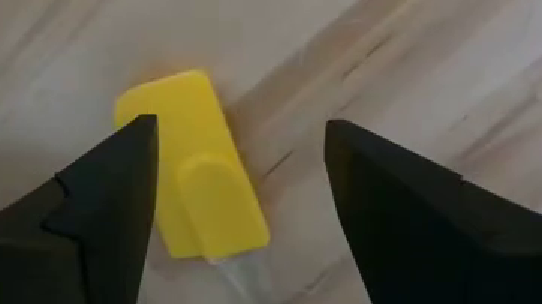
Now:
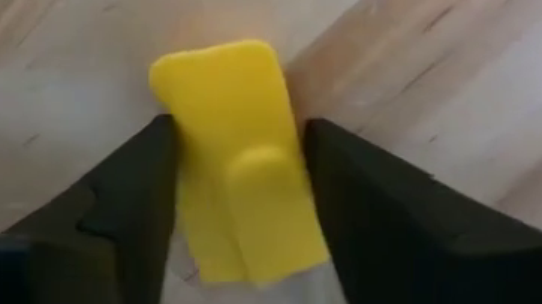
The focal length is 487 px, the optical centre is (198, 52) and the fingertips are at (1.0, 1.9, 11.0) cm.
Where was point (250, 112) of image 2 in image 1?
[193, 127]
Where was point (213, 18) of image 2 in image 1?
[178, 61]
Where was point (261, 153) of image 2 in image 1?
[205, 159]
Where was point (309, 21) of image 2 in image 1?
[250, 69]
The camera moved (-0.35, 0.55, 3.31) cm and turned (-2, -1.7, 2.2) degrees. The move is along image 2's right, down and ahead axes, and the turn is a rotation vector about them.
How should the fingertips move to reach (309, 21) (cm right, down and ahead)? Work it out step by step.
Same point in image 1: (250, 69)
Lens distortion: small
Without the rotation = (250, 69) rotated by (2, 1.7, -2.2) degrees = (265, 50)
Parallax in x = 265 − 309 = -44 px
Pixels from centre = 265 − 198 = 67 px
Depth = (focal length × move right − pixels from centre × move ahead) ÷ parallax = (487 × (-0.35) − 67 × 3.31) ÷ (-44) = (-170.45 − 221.77) ÷ (-44) = -392.22 ÷ (-44) = 8.9 cm
Right of the camera = (x − centre x) × depth ÷ focal length = (309 − 198) × 8.9 ÷ 487 = 2.0 cm
Down from the camera = (y − centre y) × depth ÷ focal length = (21 − 52) × 8.9 ÷ 487 = -0.6 cm
From the fingertips = (right, down, depth) − fingertips = (2.0, -0.6, 8.9) − (1.0, 1.9, 11.0) = (1.0, -2.5, -2.1) cm
If I closed now, would that point be between the fingertips? no
